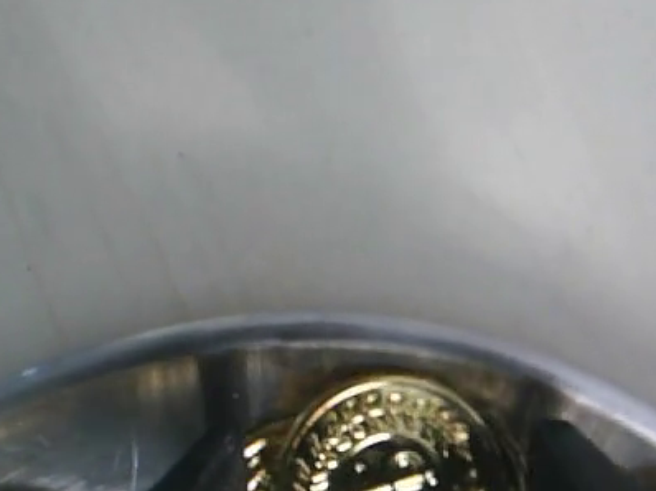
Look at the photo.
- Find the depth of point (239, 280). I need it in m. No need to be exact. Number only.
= 0.13
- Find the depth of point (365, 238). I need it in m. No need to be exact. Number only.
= 0.13
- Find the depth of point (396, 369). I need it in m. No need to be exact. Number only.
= 0.12
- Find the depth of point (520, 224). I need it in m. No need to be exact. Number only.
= 0.13
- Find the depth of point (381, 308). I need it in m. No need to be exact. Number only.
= 0.13
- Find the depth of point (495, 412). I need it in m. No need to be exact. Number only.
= 0.12
